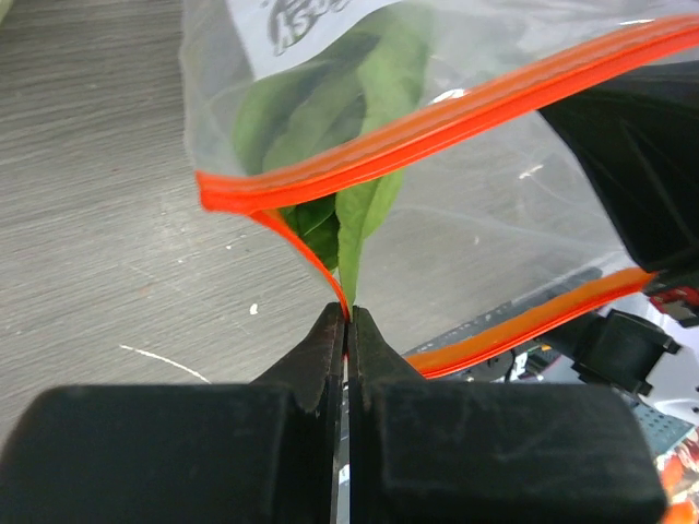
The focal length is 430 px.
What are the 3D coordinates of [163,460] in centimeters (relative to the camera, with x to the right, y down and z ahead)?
(-1.4, 1.4, 3.1)

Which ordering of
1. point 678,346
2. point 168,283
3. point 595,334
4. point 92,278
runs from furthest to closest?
point 595,334
point 678,346
point 168,283
point 92,278

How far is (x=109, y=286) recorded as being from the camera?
0.283 meters

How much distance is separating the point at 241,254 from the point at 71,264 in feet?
0.357

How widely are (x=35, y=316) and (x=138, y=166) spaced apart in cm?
11.5

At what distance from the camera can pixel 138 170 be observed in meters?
0.266

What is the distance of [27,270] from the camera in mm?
256

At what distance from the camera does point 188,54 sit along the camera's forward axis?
26.3 cm

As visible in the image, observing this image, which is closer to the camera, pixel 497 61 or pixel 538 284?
pixel 497 61

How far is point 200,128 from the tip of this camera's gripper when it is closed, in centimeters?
19.3

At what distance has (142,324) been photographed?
11.93 inches

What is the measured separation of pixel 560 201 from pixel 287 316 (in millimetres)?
336

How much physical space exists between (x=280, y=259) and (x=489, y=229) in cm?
22.7

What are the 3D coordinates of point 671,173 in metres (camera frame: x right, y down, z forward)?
(0.106, -0.030, 0.139)

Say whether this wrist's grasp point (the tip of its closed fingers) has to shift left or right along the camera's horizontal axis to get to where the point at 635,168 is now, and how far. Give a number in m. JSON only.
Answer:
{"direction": "right", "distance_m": 0.102}

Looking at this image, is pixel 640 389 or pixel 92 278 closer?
pixel 92 278

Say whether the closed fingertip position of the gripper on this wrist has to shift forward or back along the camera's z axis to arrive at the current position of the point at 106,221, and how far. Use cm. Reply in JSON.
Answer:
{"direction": "forward", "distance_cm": 11.8}

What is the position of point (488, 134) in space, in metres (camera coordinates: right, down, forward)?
(0.128, -0.120, 0.395)

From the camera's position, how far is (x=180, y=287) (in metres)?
0.306

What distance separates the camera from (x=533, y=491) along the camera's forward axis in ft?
0.098

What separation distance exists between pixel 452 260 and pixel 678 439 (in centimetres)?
49.9

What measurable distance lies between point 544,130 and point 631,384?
26.4 centimetres

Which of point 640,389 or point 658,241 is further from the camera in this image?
point 640,389

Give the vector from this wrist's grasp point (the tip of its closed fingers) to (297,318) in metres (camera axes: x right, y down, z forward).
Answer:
(-0.042, 0.029, 0.216)

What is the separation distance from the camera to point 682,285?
13.6cm

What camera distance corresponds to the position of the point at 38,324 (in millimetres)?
270

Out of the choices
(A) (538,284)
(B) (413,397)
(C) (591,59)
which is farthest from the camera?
(A) (538,284)
